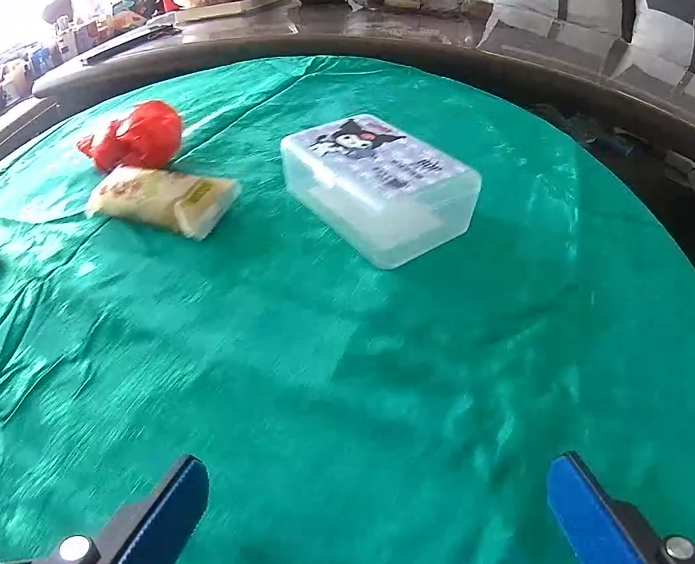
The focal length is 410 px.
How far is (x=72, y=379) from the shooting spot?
0.138m

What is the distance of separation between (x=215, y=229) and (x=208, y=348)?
7.4cm

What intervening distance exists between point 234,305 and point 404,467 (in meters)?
0.092

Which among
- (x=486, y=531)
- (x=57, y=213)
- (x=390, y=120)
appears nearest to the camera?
(x=486, y=531)

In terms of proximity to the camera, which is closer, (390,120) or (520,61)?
(390,120)

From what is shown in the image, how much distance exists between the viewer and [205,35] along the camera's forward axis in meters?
0.480

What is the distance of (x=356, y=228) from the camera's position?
177 millimetres

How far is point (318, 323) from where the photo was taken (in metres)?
0.156

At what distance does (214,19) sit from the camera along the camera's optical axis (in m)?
0.594

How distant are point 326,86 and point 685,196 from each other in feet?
2.440

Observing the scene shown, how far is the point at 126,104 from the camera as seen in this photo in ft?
1.223

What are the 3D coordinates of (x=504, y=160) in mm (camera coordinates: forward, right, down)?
(251, 101, -84)

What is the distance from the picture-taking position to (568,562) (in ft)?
0.291

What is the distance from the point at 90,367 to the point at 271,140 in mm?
189

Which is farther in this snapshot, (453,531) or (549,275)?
(549,275)

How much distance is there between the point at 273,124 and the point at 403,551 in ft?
0.927

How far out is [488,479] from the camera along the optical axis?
0.111m

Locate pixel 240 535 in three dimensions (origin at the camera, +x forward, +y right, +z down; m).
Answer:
(0.100, -0.033, 0.072)

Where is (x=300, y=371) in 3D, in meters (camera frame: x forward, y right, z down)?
(0.140, -0.017, 0.031)

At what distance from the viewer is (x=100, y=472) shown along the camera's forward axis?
0.112 metres

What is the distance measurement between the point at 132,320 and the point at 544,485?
17.1 cm

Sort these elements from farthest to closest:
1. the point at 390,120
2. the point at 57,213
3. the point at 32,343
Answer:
1. the point at 390,120
2. the point at 57,213
3. the point at 32,343

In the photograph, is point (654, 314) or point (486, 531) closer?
point (486, 531)
